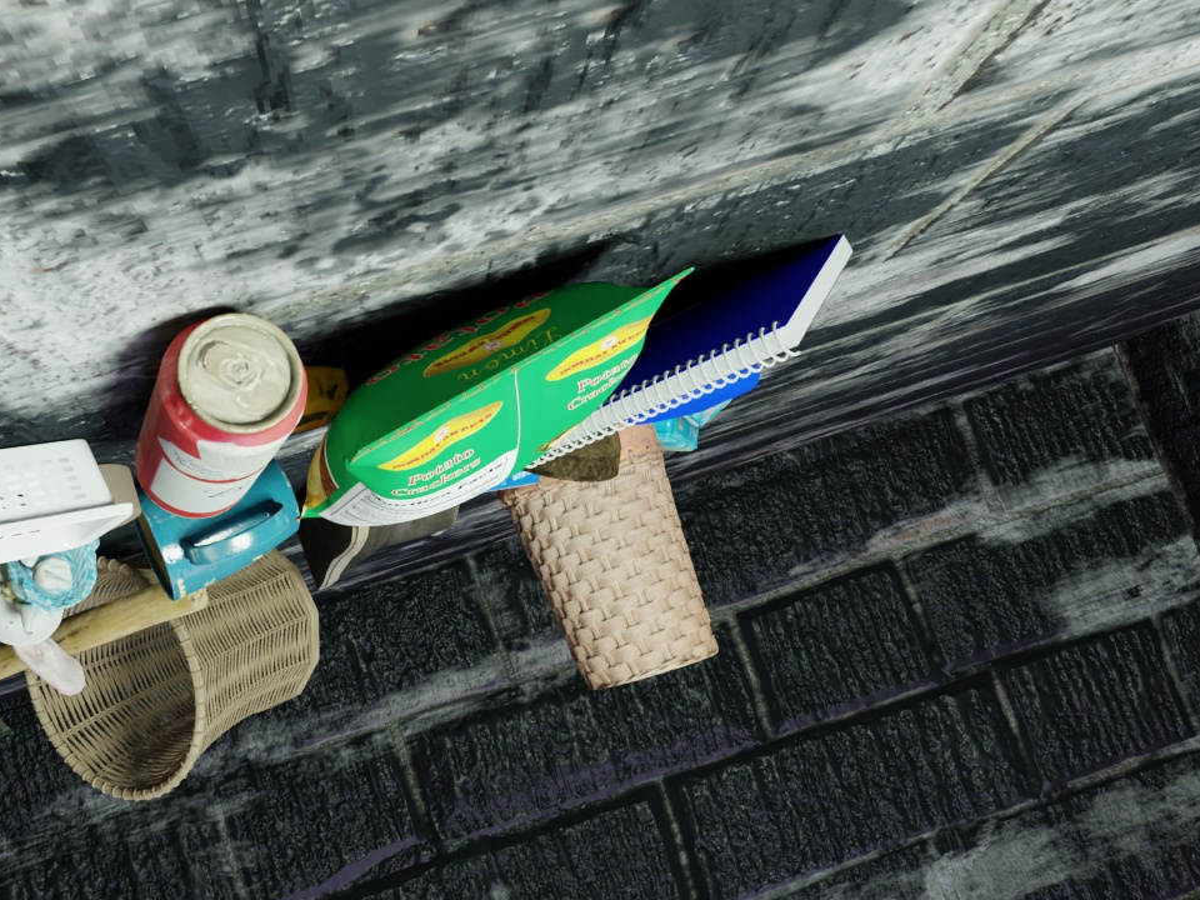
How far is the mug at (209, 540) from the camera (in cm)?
80.8
